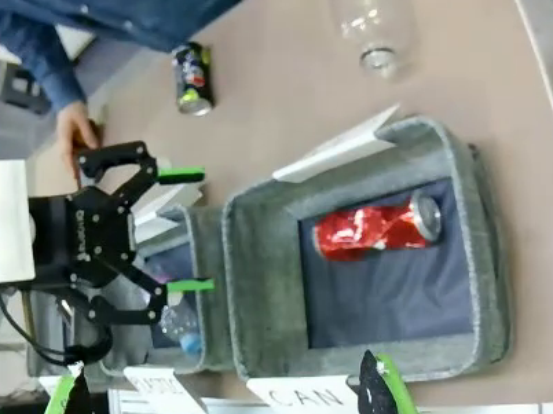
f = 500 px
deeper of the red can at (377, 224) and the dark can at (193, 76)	The dark can
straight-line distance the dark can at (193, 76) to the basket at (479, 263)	53 cm
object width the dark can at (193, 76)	6 cm
